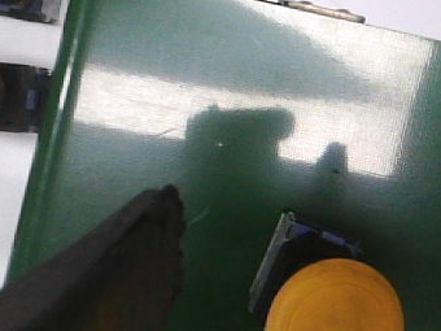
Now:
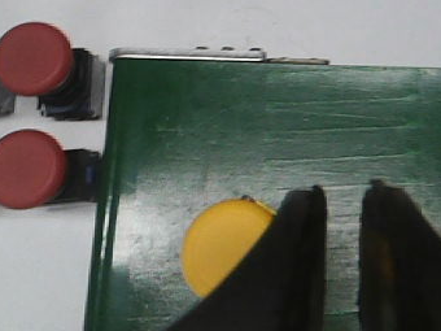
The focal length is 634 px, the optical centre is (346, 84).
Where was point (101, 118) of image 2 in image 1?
[56, 25]
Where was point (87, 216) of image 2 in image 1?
[24, 148]
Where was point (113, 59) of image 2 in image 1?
out of view
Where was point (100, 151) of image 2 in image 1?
[48, 65]
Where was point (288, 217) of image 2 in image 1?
on the gripper
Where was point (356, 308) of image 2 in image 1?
hidden
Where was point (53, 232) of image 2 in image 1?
out of view
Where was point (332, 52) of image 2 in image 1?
out of view
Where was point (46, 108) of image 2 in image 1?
out of view
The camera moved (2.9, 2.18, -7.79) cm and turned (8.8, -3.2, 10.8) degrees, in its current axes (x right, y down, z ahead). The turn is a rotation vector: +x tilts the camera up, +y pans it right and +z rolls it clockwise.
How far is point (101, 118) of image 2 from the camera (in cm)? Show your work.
In image 1: (56, 25)
Lens distortion: small
With the camera's turn undone = (56, 25) rotated by (-8.8, 3.2, -10.8) degrees = (100, 173)
Disparity in y = 173 - 118 = 55 px
Pixels from centre = 173 - 84 = 89 px
Depth = (focal length * move down - pixels from centre * move ahead) / disparity = (634 * 2.18 - 89 * (-7.79)) / 55 = (1382.12 - (-693.31)) / 55 = 2075.43 / 55 = 37.7 cm
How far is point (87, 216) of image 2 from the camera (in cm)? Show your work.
In image 1: (24, 148)
Lens distortion: small
With the camera's turn undone = (24, 148) rotated by (-8.8, 3.2, -10.8) degrees = (84, 302)
Disparity in y = 302 - 216 = 86 px
Pixels from centre = 302 - 84 = 218 px
Depth = (focal length * move down - pixels from centre * move ahead) / disparity = (634 * 2.18 - 218 * (-7.79)) / 86 = (1382.12 - (-1698.22)) / 86 = 3080.34 / 86 = 35.8 cm
